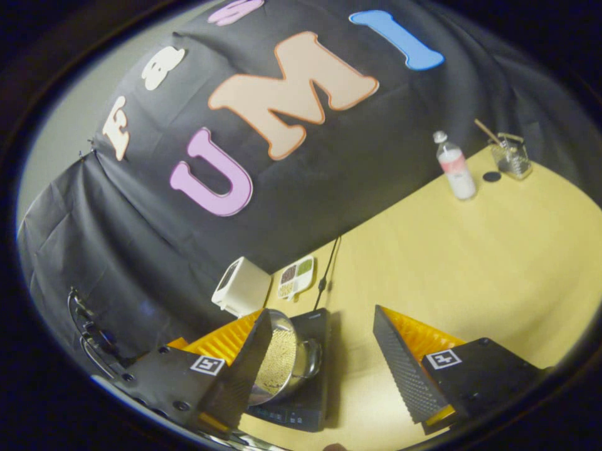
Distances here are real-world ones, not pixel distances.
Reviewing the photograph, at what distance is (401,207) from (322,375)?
1.762ft

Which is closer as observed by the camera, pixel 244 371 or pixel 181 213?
pixel 244 371

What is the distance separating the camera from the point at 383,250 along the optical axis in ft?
1.548

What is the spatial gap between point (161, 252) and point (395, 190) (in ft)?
3.285

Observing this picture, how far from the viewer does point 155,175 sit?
0.588 meters

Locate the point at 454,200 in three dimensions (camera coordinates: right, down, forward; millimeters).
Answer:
(385, -75, 395)

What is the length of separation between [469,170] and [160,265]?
1263mm

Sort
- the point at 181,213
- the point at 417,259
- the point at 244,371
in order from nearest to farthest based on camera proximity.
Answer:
1. the point at 244,371
2. the point at 417,259
3. the point at 181,213

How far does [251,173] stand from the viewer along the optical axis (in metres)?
0.554

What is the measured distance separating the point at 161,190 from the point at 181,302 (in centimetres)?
58.9

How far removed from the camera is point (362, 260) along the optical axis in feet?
1.648

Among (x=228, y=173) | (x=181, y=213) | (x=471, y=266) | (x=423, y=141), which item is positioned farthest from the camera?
(x=181, y=213)

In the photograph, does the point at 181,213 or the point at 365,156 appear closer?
the point at 365,156

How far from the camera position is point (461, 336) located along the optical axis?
0.570 feet

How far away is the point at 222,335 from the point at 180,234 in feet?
2.619

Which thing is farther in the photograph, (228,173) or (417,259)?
(228,173)

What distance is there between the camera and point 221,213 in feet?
2.156

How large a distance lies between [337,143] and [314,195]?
184 millimetres

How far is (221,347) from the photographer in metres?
0.083

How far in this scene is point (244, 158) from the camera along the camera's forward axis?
0.526 m

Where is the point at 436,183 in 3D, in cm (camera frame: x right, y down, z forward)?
(41.0, -15.1, 49.6)

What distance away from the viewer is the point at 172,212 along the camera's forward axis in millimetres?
678

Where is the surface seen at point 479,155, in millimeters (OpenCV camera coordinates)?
(554, -264, 403)
